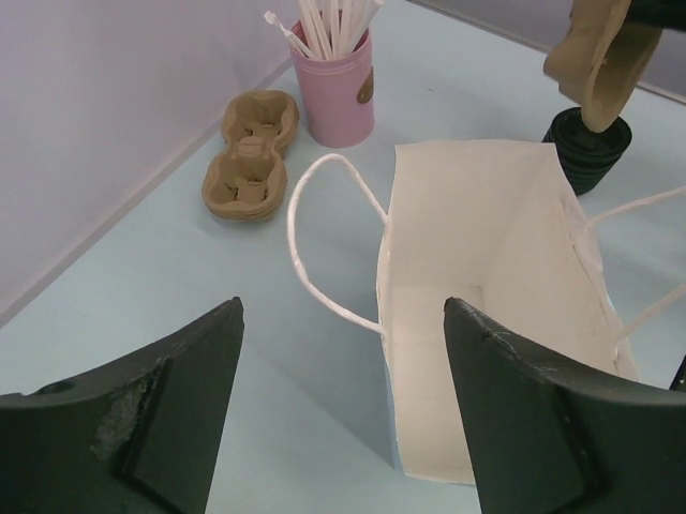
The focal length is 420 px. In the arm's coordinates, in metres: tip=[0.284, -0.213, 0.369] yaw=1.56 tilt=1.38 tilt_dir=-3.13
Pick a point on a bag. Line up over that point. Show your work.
Bag: pixel (489, 229)
Spot straight below the gripper: (382, 428)
Offset right in the image ≈ 0.108 m
Offset up in the image ≈ 0.146 m
Image right, in the arm's axes = (cos(yaw), sin(yaw)) = (cos(1.56), sin(1.56)) = (0.011, 1.000)
Image up, in the arm's axes = (-sin(yaw), cos(yaw)) = (-1.000, 0.011)
Move = offset right × image right + offset up × image up = 0.108 × (0.011, 1.000) + 0.146 × (-1.000, 0.011) = (-0.145, 0.110) m
Target = tip + move = (0.284, -0.213) + (-0.145, 0.110) = (0.139, -0.103) m
Distance to move = √((-0.145)² + 0.110²) = 0.182 m
Already lined up (within 0.02 m)? 0.182 ≥ 0.02, so no
